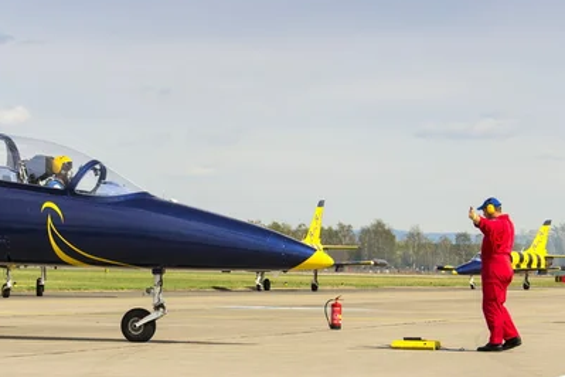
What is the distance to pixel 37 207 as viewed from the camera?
1751 cm

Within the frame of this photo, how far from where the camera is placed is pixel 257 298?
47.3m

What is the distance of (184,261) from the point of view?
16.9 meters

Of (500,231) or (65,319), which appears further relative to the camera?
(65,319)

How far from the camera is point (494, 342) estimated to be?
672 inches

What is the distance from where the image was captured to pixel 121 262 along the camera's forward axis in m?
17.2

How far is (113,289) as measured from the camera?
5645 cm

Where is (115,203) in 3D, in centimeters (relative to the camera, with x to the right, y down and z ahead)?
(-229, 20, 1737)

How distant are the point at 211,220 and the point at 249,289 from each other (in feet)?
152

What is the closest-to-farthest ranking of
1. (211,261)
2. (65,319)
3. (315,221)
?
1. (211,261)
2. (65,319)
3. (315,221)

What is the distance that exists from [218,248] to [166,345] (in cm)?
207

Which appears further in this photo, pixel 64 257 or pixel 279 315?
pixel 279 315

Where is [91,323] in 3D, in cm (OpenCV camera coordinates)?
(-372, 263, 2461)

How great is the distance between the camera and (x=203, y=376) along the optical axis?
13.1m

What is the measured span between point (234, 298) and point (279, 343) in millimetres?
27358

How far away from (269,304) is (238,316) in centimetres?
1089

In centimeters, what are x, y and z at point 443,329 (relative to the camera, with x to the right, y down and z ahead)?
(307, 268, 2394)

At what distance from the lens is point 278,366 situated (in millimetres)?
14443

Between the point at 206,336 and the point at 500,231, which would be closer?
the point at 500,231

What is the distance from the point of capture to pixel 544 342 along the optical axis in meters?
19.8

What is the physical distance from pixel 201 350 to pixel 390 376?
14.1 feet

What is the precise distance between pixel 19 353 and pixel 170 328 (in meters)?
7.27

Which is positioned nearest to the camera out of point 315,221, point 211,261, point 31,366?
point 31,366
